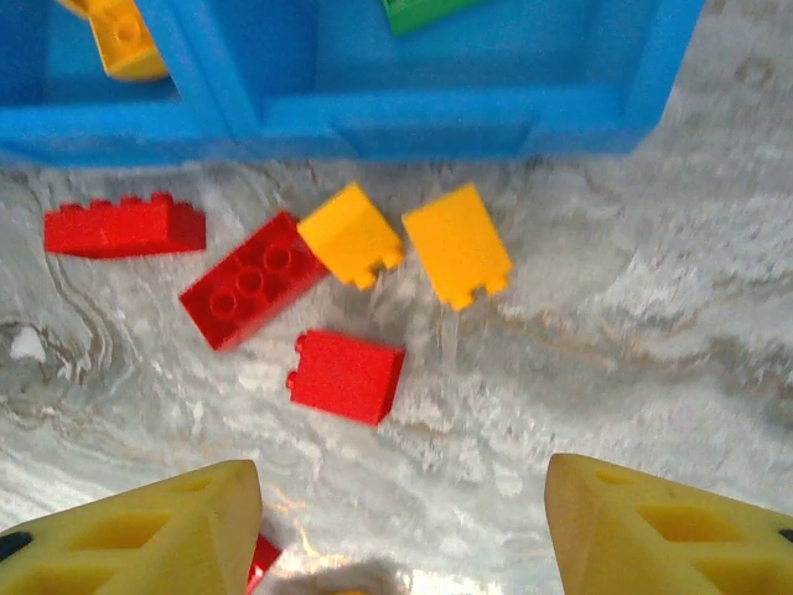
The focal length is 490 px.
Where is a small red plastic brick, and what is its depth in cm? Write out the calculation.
Pixel: (274, 267)
Opposite edges: (229, 254), (278, 313)
Apparent span = √((278 - 229)² + (313 - 254)²) = 77 px
Actual span ≈ 3.5 cm
Distance = focal length × actual span / apparent span = 490 × 3.5 / 77 = 22.3 cm
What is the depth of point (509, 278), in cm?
21.9
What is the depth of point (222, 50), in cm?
15.9
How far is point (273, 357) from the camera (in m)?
0.23
